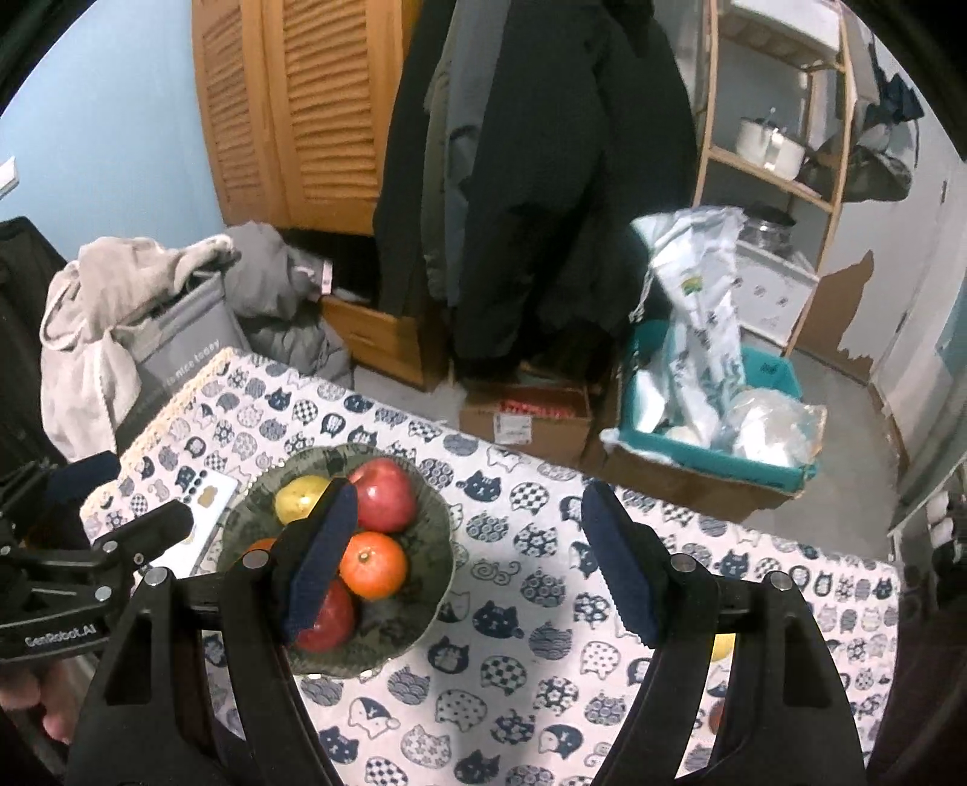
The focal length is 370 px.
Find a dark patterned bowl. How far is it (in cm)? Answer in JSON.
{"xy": [436, 545], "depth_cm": 35.1}
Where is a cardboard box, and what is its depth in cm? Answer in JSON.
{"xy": [526, 418], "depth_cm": 72.6}
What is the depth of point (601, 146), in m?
0.407
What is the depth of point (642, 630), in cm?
6.3
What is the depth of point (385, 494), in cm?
31.8
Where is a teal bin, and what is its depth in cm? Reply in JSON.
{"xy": [714, 436], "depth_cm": 47.8}
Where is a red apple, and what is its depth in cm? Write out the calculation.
Position in the image: (384, 494)
Edges: (375, 459), (392, 533)
Size in pixels = sqrt((392 - 375)^2 + (533 - 459)^2) = 76 px
Physical size: about 7.0 cm
Depth = focal length * physical size / size in pixels = 370 * 7.0 / 76 = 34.1 cm
